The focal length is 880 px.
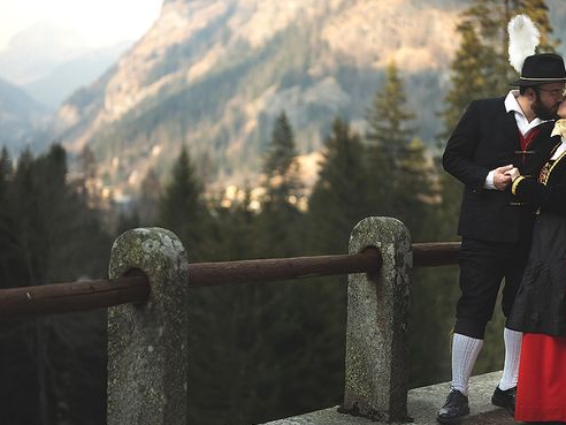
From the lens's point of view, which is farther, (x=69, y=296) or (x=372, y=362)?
(x=372, y=362)

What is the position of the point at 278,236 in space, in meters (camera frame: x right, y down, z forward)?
(-0.17, 0.99, 36.06)

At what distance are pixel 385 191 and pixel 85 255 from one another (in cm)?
1774

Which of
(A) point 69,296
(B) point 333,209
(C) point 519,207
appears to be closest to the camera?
(A) point 69,296

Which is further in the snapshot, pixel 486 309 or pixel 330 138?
pixel 330 138

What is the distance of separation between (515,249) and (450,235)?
29.7 m

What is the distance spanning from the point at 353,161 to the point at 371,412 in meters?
40.7

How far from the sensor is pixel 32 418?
36.0 metres

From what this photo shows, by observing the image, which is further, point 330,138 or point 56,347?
point 330,138

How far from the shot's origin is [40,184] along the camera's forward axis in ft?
119

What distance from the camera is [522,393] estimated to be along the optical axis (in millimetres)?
4863

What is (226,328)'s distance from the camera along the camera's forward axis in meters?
27.9

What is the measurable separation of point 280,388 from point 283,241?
969cm

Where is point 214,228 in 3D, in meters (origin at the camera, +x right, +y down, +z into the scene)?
(-2.30, 0.54, 29.42)

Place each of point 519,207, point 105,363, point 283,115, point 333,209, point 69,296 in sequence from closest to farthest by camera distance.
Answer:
point 69,296 < point 519,207 < point 105,363 < point 333,209 < point 283,115

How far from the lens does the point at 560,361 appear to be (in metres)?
4.74

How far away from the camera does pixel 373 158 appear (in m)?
48.5

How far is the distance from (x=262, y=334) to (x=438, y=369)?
9.09 m

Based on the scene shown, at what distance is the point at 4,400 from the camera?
3479 cm

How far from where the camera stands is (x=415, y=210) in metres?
46.6

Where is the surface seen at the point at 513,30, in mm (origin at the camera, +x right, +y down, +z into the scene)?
(1384, -1091, 5248)

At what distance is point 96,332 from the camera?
34794mm

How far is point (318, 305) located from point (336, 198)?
50.0ft
